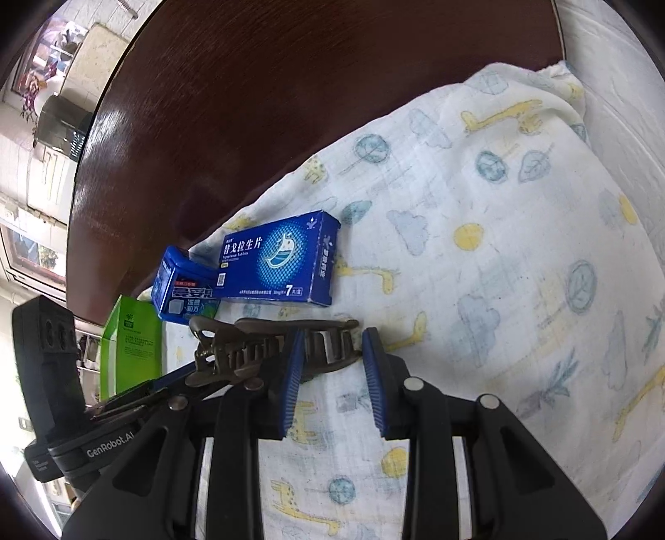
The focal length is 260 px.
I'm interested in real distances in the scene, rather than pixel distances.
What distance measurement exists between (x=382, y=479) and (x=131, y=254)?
0.994 feet

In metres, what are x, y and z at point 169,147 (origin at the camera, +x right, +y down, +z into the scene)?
(-0.108, -0.081, 0.127)

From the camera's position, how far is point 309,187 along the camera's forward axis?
0.163m

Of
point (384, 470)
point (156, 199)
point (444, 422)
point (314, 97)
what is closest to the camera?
point (444, 422)

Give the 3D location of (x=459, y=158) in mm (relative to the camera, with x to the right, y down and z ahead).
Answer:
(68, -62, 118)

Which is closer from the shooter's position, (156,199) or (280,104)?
(280,104)

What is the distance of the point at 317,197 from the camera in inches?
6.52

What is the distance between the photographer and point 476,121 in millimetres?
101

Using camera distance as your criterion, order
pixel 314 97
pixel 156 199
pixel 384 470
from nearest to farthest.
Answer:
pixel 384 470 < pixel 314 97 < pixel 156 199

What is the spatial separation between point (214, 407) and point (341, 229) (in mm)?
121

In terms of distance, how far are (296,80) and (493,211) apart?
0.401ft

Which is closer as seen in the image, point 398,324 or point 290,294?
point 398,324

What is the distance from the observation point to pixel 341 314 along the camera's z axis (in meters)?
0.138

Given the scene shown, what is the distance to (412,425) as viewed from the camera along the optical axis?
6.1 cm

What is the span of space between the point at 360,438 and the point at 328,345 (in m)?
0.052

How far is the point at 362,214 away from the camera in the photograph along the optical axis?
0.492 ft

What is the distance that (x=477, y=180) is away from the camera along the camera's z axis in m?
0.113

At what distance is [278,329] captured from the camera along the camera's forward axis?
0.121 meters

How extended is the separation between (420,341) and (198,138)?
0.172m

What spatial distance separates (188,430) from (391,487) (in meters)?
0.099

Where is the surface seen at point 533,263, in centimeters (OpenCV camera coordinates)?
(8.9, -0.4, 8.8)

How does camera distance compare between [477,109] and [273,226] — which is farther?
[273,226]

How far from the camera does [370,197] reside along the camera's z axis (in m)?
0.149
